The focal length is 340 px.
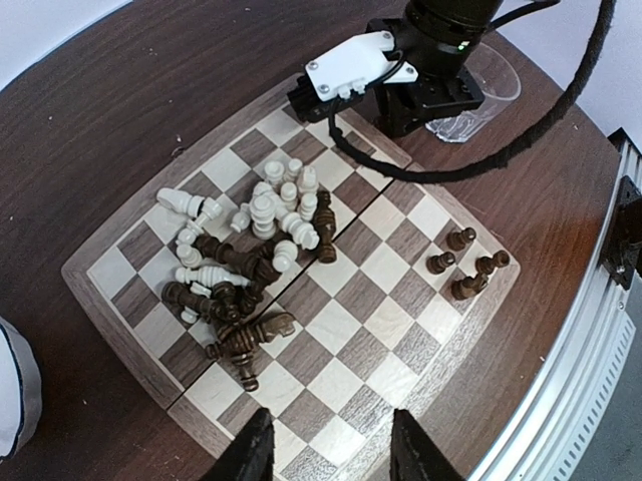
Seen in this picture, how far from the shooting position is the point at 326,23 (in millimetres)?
370

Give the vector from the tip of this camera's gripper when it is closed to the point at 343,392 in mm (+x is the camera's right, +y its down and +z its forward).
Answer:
(8, 48, 134)

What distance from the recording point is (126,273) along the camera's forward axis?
0.22m

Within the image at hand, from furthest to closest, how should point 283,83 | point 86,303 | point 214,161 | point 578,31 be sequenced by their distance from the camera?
point 578,31, point 283,83, point 214,161, point 86,303

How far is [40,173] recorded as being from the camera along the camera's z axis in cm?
25.5

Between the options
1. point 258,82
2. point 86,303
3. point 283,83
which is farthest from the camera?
point 258,82

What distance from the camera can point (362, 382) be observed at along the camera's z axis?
0.758 ft

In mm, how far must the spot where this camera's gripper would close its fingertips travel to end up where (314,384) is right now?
139

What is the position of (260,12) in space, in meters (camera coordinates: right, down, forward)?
(-0.091, -0.311, 0.361)

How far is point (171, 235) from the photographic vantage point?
0.24 meters

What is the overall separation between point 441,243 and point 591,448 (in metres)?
0.31

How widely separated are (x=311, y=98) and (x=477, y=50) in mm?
193

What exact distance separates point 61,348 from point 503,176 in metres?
0.47

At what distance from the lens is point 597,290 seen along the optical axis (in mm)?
322

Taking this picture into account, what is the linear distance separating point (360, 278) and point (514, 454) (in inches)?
9.22

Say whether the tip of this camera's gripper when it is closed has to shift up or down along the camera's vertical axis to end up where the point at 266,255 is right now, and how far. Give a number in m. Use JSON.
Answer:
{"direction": "up", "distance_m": 0.050}

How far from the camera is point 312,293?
24.3 cm

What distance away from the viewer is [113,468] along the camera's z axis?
19.8 cm

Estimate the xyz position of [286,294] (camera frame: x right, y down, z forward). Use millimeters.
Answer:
(-32, 32, 240)

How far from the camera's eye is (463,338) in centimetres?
25.3

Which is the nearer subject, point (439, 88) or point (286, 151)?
point (439, 88)

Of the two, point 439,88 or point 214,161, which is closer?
point 439,88

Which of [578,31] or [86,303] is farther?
[578,31]

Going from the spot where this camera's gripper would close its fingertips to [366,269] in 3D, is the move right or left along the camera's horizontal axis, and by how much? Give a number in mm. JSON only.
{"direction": "right", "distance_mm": 26}

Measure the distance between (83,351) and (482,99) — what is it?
38.4cm

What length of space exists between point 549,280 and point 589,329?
8.6 centimetres

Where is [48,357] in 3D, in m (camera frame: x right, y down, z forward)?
(-0.244, 0.093, 0.212)
